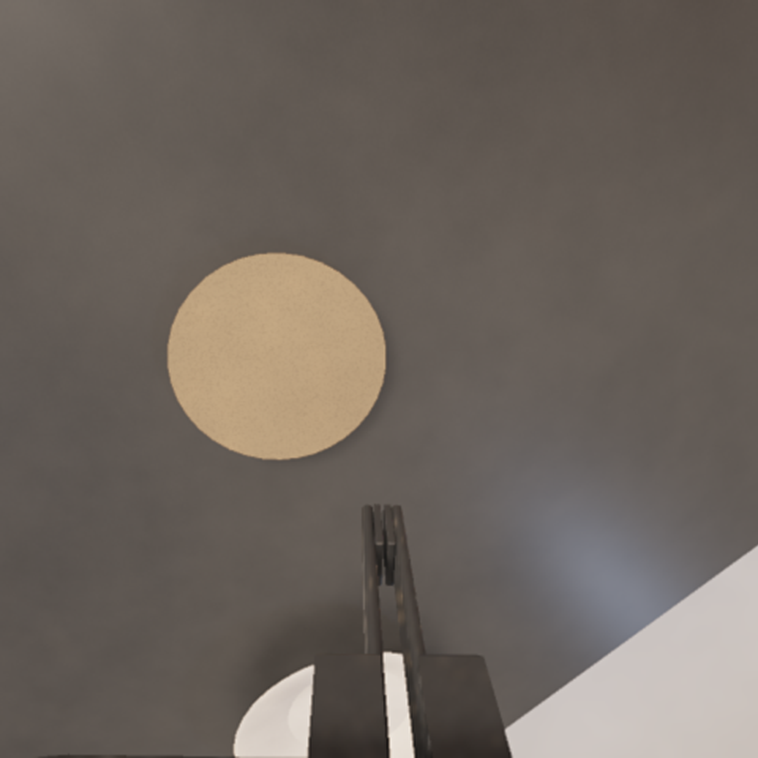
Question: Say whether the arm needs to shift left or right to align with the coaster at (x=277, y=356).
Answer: Looks like left.

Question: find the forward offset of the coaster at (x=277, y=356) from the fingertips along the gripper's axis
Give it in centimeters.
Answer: I'd say 6.7 centimeters.

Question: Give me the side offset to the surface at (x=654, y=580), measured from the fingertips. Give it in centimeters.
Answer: That's 19.0 centimeters to the right.

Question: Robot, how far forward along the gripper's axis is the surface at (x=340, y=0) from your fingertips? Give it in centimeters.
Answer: Around 8.2 centimeters to go.

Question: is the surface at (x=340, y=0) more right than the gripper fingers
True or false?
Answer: False

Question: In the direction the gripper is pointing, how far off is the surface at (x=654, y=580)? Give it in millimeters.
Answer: The surface at (x=654, y=580): 98 millimeters.

